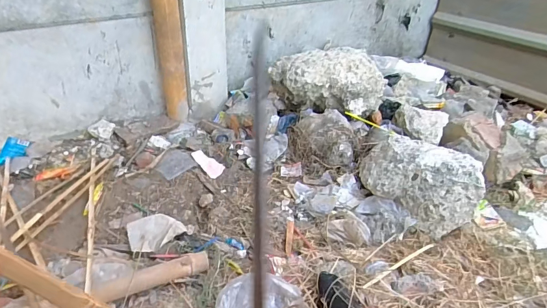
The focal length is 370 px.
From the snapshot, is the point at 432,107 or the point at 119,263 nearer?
the point at 119,263

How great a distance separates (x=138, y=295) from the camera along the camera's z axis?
0.867 metres

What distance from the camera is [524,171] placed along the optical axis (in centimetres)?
122.3

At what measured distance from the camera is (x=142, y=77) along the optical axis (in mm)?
1403

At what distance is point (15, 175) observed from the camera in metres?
1.221

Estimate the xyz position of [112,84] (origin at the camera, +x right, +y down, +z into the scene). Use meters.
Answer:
(-0.592, -0.255, 1.351)

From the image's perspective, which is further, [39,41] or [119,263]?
[39,41]

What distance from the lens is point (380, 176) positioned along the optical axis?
1.107 meters

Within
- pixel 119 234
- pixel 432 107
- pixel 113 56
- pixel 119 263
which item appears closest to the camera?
pixel 119 263

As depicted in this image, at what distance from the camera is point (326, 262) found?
37.60 inches

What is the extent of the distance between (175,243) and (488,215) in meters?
0.932

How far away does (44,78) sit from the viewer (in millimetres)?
1218

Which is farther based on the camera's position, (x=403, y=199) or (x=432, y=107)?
(x=432, y=107)

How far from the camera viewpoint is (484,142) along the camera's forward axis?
4.003ft

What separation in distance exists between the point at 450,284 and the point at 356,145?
51.8cm

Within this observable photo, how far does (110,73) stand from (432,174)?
1128mm

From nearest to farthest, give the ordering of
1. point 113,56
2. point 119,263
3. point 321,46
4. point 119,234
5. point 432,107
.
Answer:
point 119,263
point 119,234
point 113,56
point 432,107
point 321,46

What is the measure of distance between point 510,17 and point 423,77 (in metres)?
0.500

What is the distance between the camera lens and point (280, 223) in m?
1.090

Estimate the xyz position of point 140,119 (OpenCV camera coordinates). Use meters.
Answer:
(-0.527, -0.135, 1.456)

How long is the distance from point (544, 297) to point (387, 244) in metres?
0.382

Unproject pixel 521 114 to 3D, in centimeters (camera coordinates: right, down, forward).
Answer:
(108.2, -17.2, 160.2)

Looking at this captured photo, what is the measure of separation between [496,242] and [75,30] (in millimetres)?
1448
